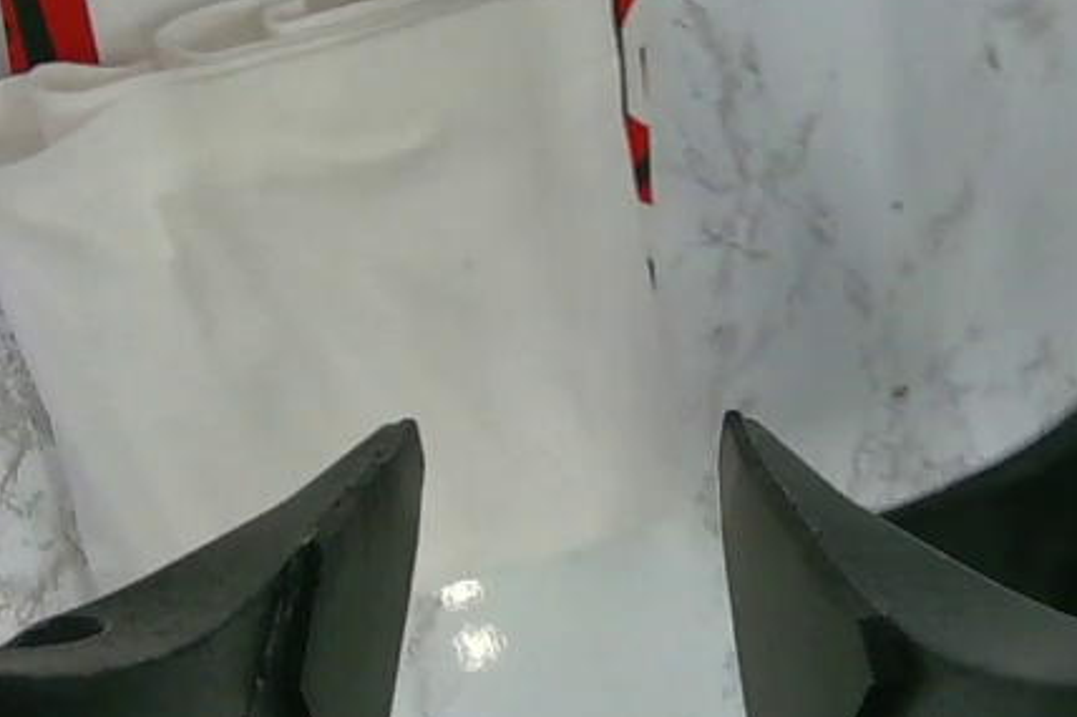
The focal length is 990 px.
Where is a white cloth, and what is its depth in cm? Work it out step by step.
Pixel: (295, 232)
Edges: (20, 343), (639, 245)
Size in the image = sqrt((639 - 20)**2 + (343 - 245)**2) = 627 px
Actual size ~ 18.7 cm
Depth = focal length * actual size / size in the image = 990 * 18.7 / 627 = 29.5 cm
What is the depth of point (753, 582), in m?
0.118
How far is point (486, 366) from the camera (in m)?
0.324
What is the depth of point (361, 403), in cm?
31.6
